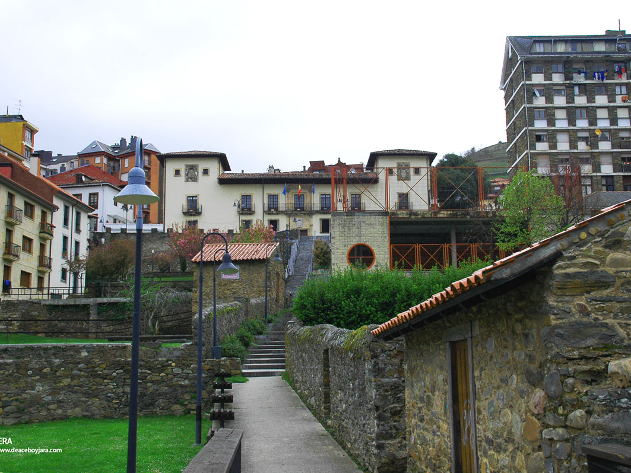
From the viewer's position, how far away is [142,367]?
17.6 m

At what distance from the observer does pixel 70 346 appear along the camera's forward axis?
18187mm

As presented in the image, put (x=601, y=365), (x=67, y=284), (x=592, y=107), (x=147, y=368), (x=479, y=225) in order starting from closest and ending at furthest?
(x=601, y=365)
(x=147, y=368)
(x=479, y=225)
(x=67, y=284)
(x=592, y=107)

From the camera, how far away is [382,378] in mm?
9461

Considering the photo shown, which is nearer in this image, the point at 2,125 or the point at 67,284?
the point at 67,284

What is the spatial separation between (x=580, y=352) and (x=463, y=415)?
2.33m

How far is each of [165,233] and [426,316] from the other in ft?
183

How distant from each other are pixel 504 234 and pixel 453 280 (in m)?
14.4

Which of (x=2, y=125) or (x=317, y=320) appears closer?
(x=317, y=320)

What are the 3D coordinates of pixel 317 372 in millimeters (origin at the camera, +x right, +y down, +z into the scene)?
(55, 3145, 14354)

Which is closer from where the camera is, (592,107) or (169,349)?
(169,349)

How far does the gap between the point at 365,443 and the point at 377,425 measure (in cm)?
86

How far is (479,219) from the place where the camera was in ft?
112

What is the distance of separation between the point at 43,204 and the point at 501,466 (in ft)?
152

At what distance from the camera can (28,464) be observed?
11.9m

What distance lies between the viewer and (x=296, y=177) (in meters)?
66.9

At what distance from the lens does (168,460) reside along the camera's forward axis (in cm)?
1134

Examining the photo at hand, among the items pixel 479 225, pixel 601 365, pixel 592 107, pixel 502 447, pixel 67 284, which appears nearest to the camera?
pixel 601 365

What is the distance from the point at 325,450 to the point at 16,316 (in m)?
28.2

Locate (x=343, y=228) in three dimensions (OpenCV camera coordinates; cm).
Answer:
(148, -41, 3296)

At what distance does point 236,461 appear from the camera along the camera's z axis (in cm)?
707

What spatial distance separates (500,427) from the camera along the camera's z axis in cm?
563

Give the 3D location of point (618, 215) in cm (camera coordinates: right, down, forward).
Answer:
(242, -17, 496)
